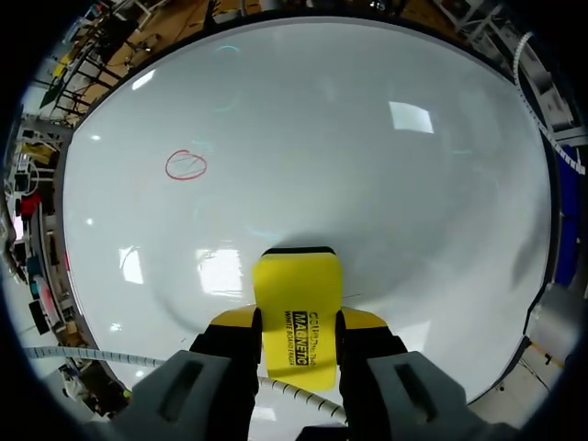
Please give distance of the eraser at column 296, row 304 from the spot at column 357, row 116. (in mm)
approximately 127mm

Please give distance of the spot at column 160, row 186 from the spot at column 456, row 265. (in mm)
approximately 254mm

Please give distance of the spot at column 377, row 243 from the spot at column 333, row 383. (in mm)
approximately 99mm

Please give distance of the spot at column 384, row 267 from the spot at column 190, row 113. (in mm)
approximately 194mm

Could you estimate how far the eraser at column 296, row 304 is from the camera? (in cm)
approximately 9.6cm

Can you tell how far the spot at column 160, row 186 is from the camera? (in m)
approximately 0.130m

